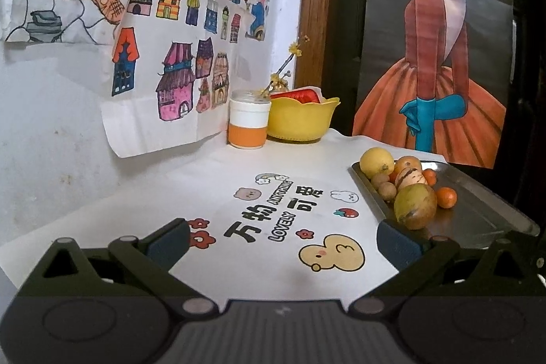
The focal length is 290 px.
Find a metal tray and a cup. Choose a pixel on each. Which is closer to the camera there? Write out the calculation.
Metal tray: at (480, 215), depth ≈ 32.9 cm
Cup: at (249, 109), depth ≈ 55.0 cm
Compare the depths: 32.9 < 55.0
Closer to the camera: metal tray
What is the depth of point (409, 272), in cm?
7.3
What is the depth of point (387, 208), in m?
0.34
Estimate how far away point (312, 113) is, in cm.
61.8
